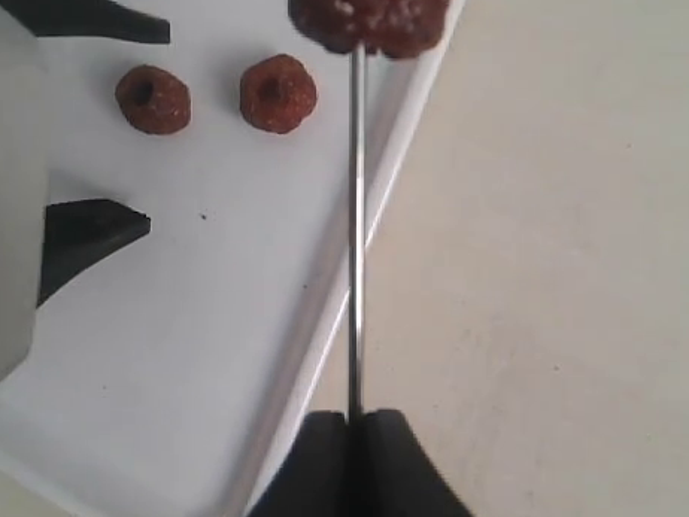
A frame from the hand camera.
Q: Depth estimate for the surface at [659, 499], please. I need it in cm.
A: ~21.2 centimeters
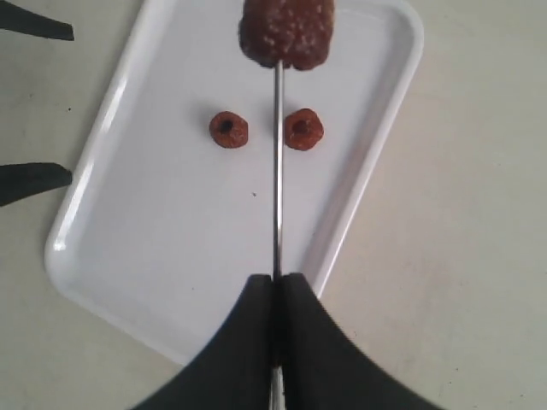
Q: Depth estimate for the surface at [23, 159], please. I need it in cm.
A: ~33.2 centimeters
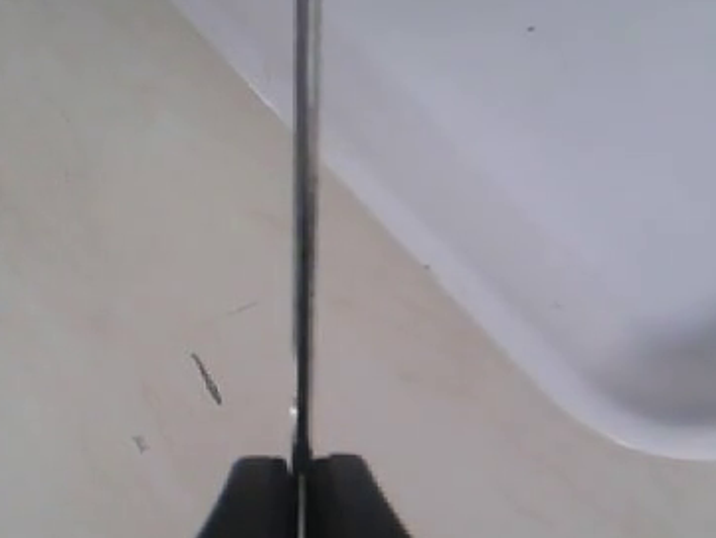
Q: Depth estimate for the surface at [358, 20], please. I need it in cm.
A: ~19.8 centimeters
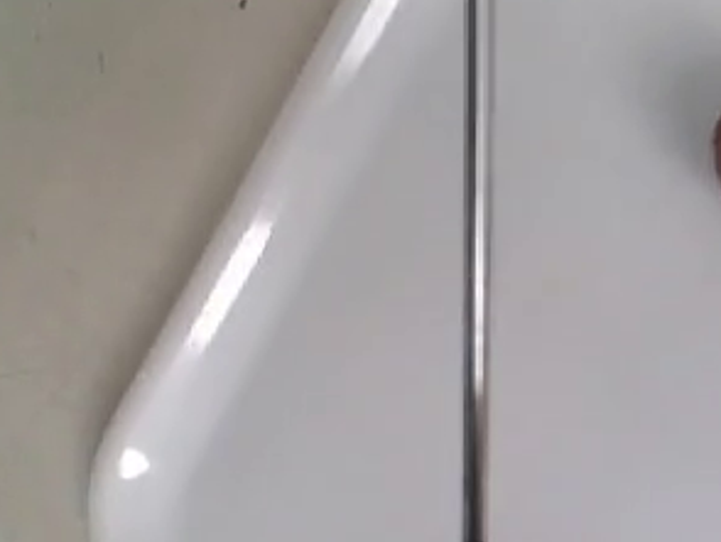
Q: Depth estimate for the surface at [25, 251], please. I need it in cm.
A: ~31.0 centimeters
